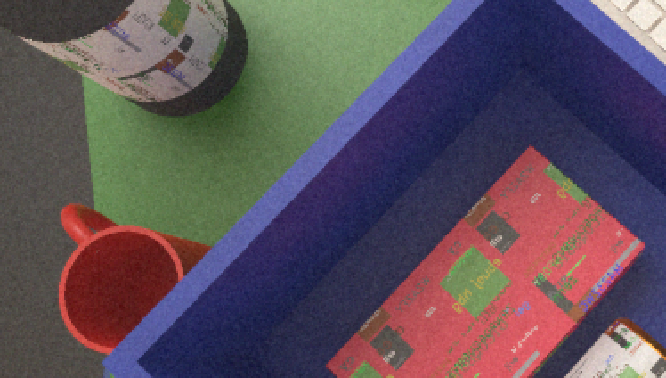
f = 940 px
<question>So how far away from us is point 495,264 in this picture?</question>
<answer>Somewhere near 52.3 centimetres.</answer>
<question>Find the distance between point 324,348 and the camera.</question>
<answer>Approximately 57.6 centimetres.</answer>
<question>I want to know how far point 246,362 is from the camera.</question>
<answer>Somewhere near 55.7 centimetres.</answer>
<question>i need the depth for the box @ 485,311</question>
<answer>The box @ 485,311 sits about 51.9 centimetres away.</answer>
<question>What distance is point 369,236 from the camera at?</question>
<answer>Close to 58.0 centimetres.</answer>
